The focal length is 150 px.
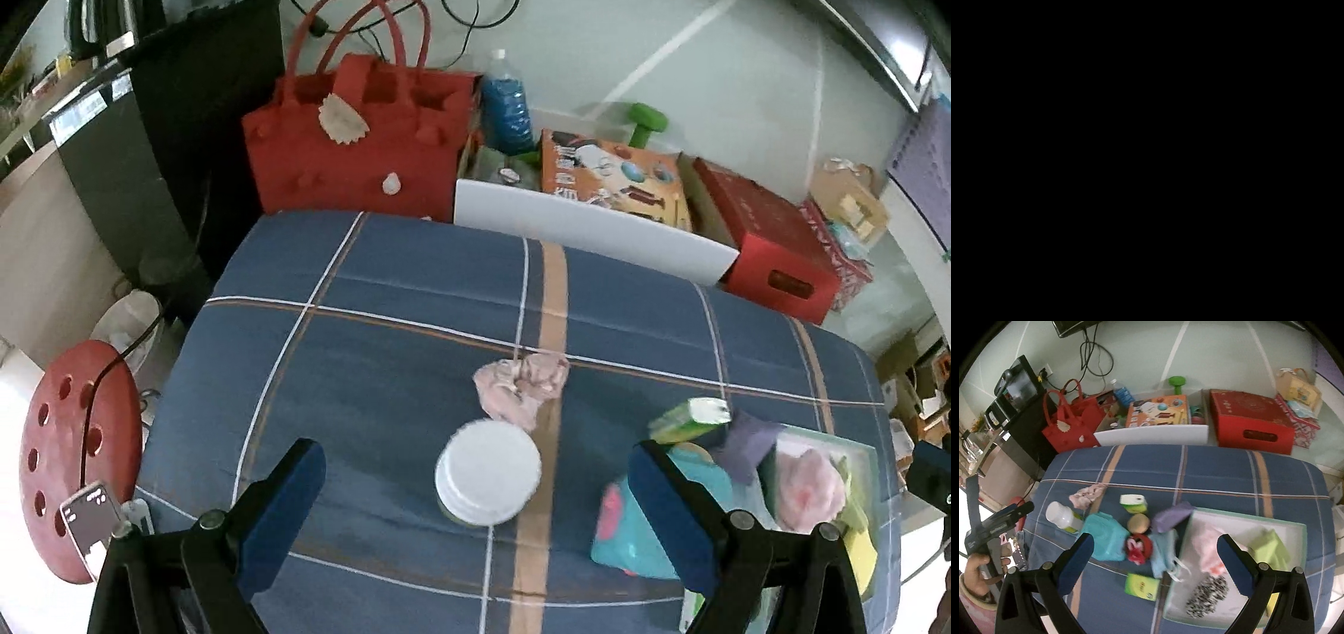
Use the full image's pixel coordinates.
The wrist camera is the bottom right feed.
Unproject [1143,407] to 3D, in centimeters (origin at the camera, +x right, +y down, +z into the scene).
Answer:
(-4.1, -32.6, 51.6)

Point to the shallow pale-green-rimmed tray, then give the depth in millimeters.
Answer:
(1247, 518), 259 millimeters

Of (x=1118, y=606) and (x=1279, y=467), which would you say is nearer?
(x=1118, y=606)

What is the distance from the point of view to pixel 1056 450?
2.052ft

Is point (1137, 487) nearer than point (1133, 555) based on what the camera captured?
No

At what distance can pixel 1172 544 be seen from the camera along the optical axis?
0.27m

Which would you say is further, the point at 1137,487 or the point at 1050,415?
the point at 1050,415

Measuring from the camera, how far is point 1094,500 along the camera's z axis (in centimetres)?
38.3

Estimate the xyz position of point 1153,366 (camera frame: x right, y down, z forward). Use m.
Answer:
(-0.005, -0.547, 0.483)

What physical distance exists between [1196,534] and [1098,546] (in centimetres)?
17.1

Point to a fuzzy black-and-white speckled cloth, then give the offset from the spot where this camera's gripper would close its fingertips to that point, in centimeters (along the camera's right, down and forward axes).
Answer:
(1206, 593), offset (9.2, 14.4, 7.4)

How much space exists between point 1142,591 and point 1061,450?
698 millimetres

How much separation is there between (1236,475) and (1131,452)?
31.6cm

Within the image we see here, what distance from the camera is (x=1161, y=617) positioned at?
8.52 inches

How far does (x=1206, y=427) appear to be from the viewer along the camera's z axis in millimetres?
395

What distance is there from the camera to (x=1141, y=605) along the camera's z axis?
238mm

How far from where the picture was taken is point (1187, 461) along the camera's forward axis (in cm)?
38.8

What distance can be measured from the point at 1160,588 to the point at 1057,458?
24.92 inches

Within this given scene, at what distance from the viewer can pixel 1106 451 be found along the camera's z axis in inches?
19.00
